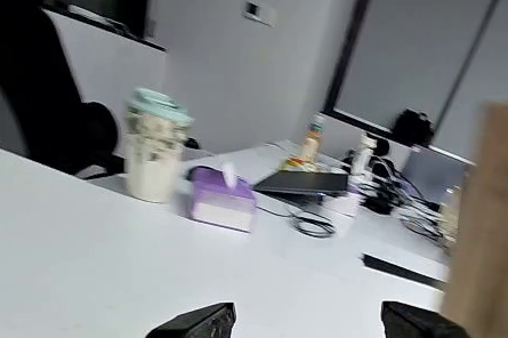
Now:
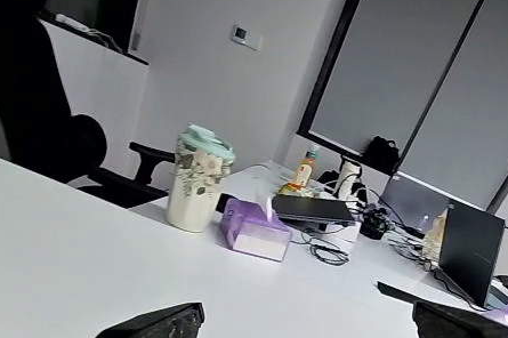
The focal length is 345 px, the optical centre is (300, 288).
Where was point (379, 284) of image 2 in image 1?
[365, 257]
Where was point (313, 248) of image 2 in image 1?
[297, 220]
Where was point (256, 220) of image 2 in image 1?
[215, 188]
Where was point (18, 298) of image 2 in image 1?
out of view
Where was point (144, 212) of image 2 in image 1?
[104, 184]
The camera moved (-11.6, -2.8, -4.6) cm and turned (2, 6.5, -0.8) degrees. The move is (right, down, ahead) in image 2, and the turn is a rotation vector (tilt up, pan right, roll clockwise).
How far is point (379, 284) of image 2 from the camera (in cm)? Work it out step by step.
Same point in image 1: (365, 257)
Lens distortion: small
Corrected for the turn = (365, 257) rotated by (-2, -6.5, 0.8) degrees = (325, 270)
Disparity in x = 325 - 379 = -54 px
Pixels from centre = 325 - 300 = 25 px
Depth = (focal length · move right - pixels from centre · move ahead) / disparity = (345 · (-11.6) - 25 · (-4.6)) / (-54) = (-4002 - (-115)) / (-54) = -3887 / (-54) = 72.0 cm
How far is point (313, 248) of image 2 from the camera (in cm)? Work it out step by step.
Same point in image 1: (297, 220)
Lens distortion: small
Corrected for the turn = (297, 220) rotated by (-2, -6.5, 0.8) degrees = (259, 232)
Disparity in x = 259 - 313 = -54 px
Pixels from centre = 259 - 300 = -41 px
Depth = (focal length · move right - pixels from centre · move ahead) / disparity = (345 · (-11.6) - (-41) · (-4.6)) / (-54) = (-4002 - 188.6) / (-54) = -4190.6 / (-54) = 77.6 cm
